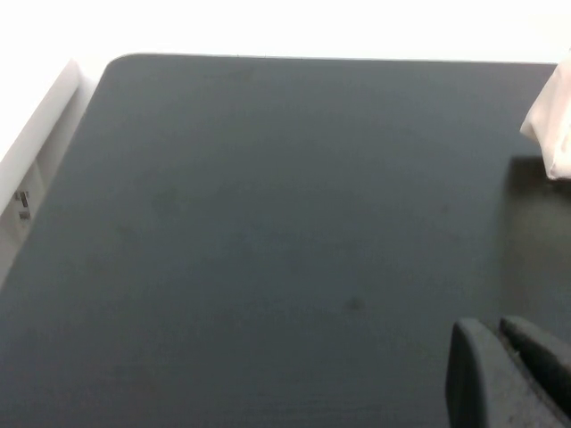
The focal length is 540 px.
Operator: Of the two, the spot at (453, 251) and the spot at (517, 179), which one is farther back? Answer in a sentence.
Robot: It's the spot at (517, 179).
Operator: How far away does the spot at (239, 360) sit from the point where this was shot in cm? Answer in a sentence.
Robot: It's roughly 28.2 centimeters from the lens.
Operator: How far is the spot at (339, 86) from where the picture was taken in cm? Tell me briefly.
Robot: Close to 52.3 centimeters.
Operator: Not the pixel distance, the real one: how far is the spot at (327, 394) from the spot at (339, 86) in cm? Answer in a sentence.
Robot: It comes to 33.6 centimeters.
